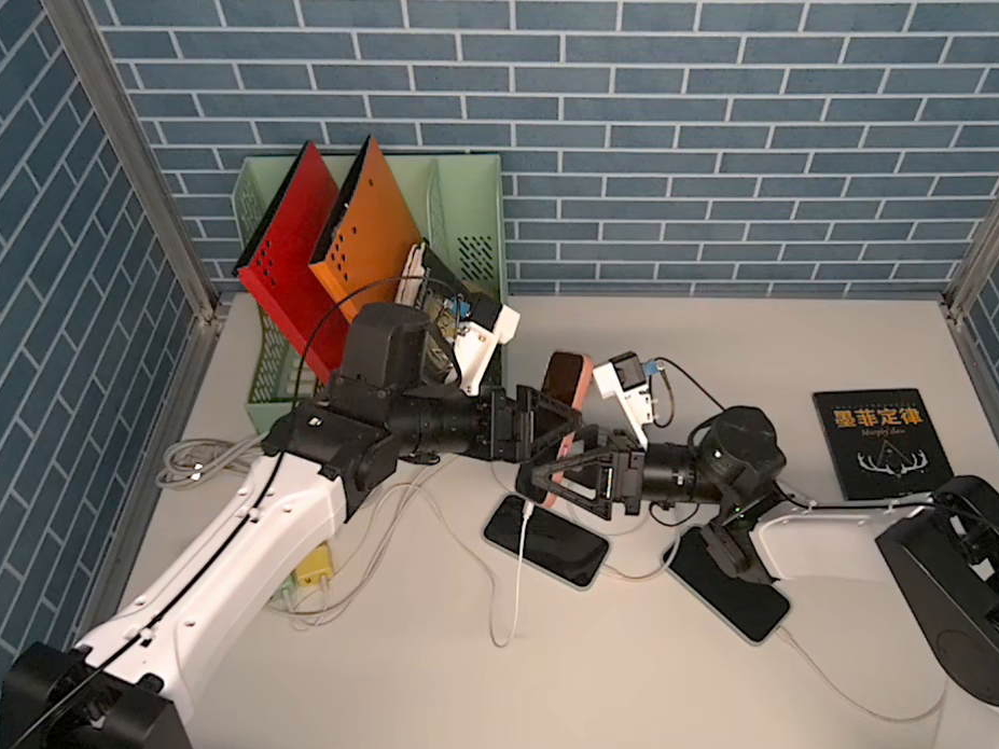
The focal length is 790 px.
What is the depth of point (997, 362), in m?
1.193
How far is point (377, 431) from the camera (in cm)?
59.1
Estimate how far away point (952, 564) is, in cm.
51.7
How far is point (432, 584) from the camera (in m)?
0.930
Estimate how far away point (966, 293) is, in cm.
124.2
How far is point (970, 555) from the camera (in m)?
0.566
